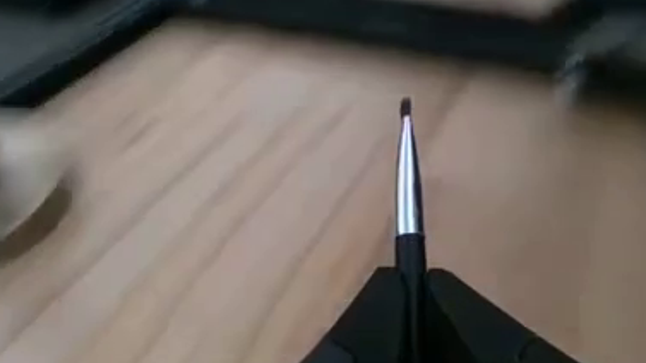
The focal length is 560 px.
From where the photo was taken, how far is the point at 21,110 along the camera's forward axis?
0.358 m

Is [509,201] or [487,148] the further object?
[487,148]

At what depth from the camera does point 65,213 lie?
0.942ft

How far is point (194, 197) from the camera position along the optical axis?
11.36 inches

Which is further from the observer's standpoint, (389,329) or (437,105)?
(437,105)

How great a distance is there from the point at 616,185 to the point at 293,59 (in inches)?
8.87

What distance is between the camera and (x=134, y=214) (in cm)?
28.2

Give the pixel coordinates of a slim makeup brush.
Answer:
(405,170)

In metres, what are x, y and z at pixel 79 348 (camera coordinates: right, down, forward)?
(-0.096, 0.066, 0.223)

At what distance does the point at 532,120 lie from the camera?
314mm

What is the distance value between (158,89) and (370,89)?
0.457 ft

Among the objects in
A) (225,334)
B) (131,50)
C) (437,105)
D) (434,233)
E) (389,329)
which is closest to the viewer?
(389,329)

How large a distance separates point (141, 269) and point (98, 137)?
11.8 cm

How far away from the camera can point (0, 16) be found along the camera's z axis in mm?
2633

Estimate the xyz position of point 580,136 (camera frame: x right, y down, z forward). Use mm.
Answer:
(144, -25, 300)

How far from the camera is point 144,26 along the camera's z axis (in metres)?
0.439

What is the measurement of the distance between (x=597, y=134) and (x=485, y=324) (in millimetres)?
262

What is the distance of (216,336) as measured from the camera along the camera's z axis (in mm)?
222
